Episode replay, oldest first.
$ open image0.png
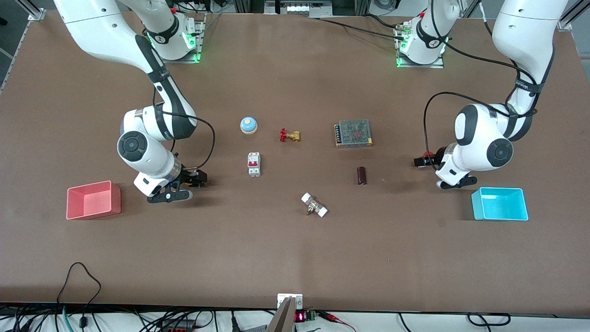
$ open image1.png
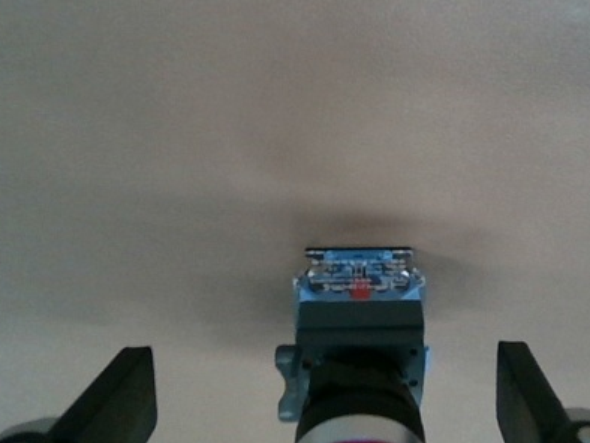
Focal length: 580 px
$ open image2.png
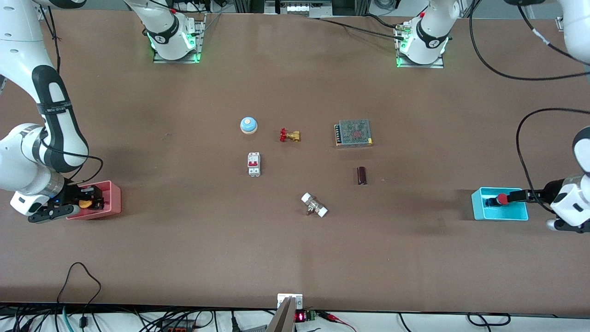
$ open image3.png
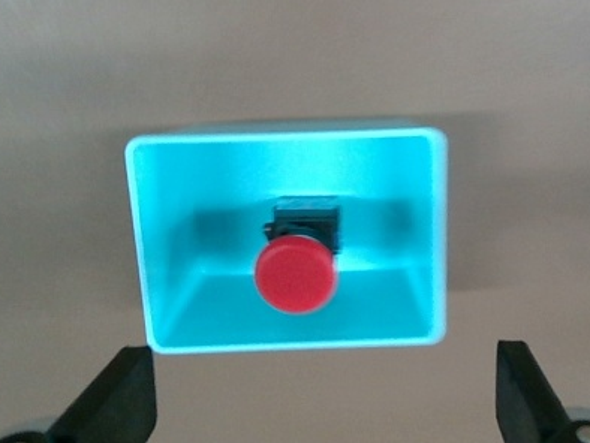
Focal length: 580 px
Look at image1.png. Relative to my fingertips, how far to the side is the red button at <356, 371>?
right 0.3 inches

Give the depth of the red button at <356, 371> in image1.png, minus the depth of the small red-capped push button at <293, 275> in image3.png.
-5.0 inches

